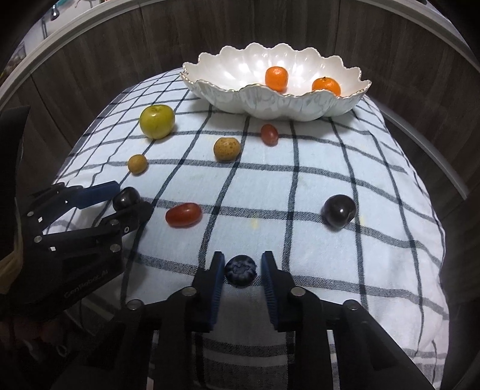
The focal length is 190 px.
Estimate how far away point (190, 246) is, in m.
0.138
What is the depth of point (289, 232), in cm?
14.0
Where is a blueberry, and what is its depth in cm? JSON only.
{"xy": [241, 270], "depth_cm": 11.5}
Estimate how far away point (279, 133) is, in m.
0.206
